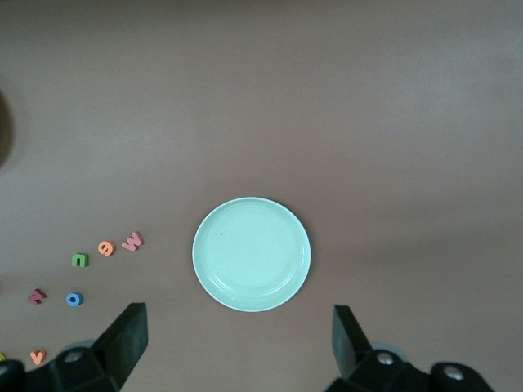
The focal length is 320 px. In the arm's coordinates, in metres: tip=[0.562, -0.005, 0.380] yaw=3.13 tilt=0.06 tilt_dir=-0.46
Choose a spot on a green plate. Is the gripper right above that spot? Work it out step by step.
Green plate: at (252, 253)
Where the gripper would land: (266, 212)
Error right in the picture ≈ -0.026 m
Error up in the picture ≈ -0.072 m
Picture right, in the arm's axes = (cos(yaw), sin(yaw)) = (cos(3.13), sin(3.13)) = (-1.000, 0.012)
Picture up, in the arm's axes = (-sin(yaw), cos(yaw)) = (-0.012, -1.000)
Move = error right × picture right + error up × picture up = -0.026 × (-1.000, 0.012) + (-0.072) × (-0.012, -1.000) = (0.027, 0.072) m
Goal = tip + move = (0.562, -0.005) + (0.027, 0.072) = (0.589, 0.067) m
Length of the move = √(0.027² + 0.072²) = 0.077 m
Lined up (within 0.02 m)? 0.077 ≥ 0.02, so no
